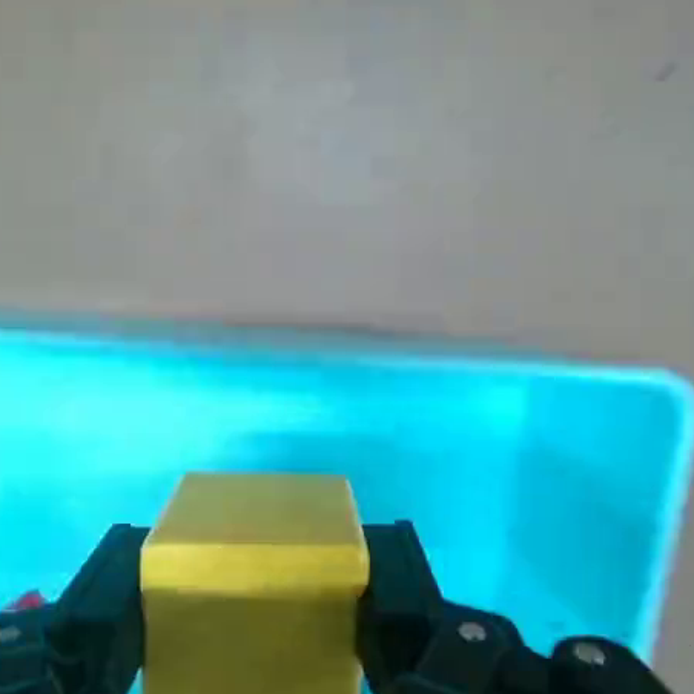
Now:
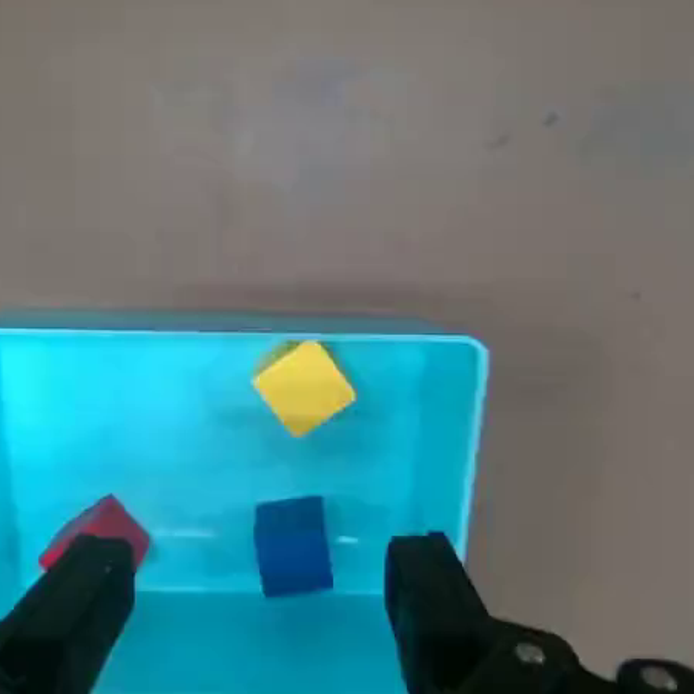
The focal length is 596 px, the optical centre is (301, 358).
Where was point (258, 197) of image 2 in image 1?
[280, 143]
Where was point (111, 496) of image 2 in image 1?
[33, 593]
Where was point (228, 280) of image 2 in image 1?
[225, 272]
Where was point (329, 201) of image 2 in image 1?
[390, 155]
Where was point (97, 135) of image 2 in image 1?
[31, 34]
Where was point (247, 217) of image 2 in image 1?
[261, 174]
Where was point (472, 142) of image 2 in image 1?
[620, 71]
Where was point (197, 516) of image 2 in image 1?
hidden
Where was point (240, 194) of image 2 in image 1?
[251, 137]
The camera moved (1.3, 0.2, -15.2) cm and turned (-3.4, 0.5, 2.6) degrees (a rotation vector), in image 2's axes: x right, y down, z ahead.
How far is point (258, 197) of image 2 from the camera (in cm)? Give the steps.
Match in image 1: (280, 143)
Lens distortion: small
Without the rotation = (280, 143) rotated by (3.4, -0.5, -2.6) degrees = (263, 103)
Shift in y = 103 - 197 = -94 px
Pixels from centre = 103 - 358 = -255 px
Depth = (focal length * move down - pixels from centre * move ahead) / shift = (596 * 0.2 - (-255) * (-15.2)) / (-94) = (119.2 - 3876) / (-94) = -3756.8 / (-94) = 40.0 cm
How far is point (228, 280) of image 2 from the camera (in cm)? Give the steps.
Match in image 1: (225, 272)
Lens distortion: small
Without the rotation = (225, 272) rotated by (3.4, -0.5, -2.6) degrees = (214, 239)
Shift in y = 239 - 280 = -41 px
Pixels from centre = 239 - 358 = -119 px
Depth = (focal length * move down - pixels from centre * move ahead) / shift = (596 * 0.2 - (-119) * (-15.2)) / (-41) = (119.2 - 1808.8) / (-41) = -1689.6 / (-41) = 41.2 cm
